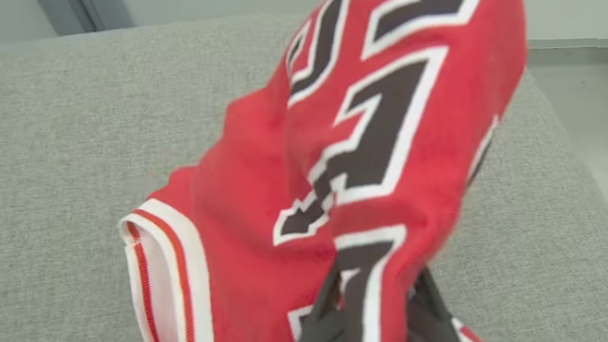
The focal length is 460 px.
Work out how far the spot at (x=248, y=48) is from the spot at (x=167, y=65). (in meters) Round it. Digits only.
0.06
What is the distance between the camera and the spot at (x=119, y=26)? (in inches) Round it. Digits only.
29
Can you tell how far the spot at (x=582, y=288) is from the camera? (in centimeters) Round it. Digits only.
24
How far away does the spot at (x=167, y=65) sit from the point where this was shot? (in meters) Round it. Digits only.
0.35
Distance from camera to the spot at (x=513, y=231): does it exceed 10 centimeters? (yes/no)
yes
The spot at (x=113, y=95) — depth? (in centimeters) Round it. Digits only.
33
